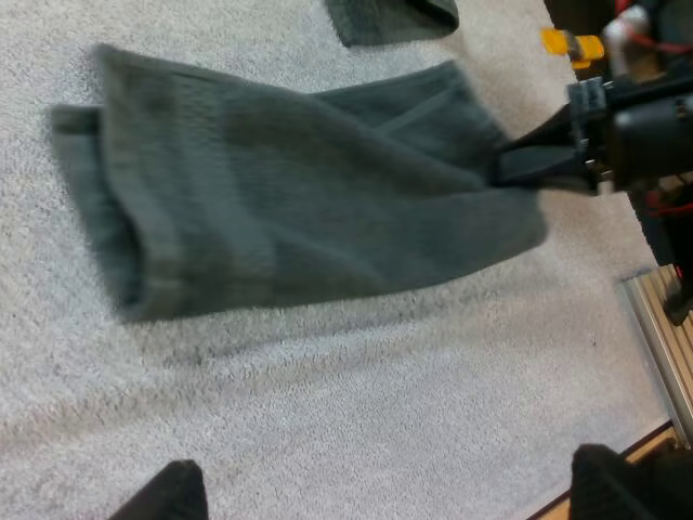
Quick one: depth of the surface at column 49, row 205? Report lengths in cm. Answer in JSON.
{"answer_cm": 28.5}

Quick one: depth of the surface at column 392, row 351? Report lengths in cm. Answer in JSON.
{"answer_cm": 40.5}

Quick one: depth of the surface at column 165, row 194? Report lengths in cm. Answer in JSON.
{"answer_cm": 31.3}

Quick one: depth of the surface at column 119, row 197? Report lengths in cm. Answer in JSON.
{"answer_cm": 29.9}

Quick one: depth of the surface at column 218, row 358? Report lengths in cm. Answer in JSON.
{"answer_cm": 33.1}

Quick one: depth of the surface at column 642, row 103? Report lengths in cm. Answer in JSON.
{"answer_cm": 34.4}

